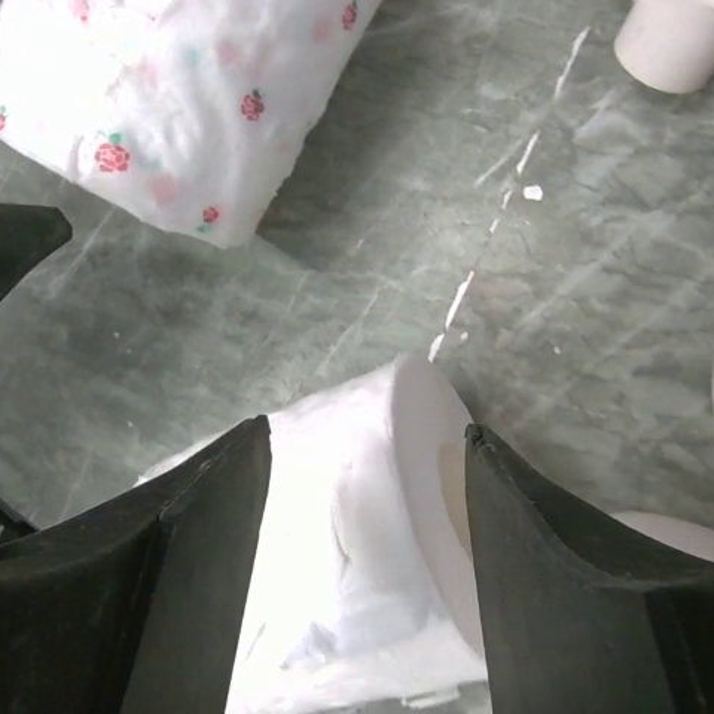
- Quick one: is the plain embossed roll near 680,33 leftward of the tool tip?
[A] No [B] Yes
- [A]
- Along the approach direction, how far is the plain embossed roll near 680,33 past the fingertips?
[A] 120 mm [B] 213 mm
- [A]
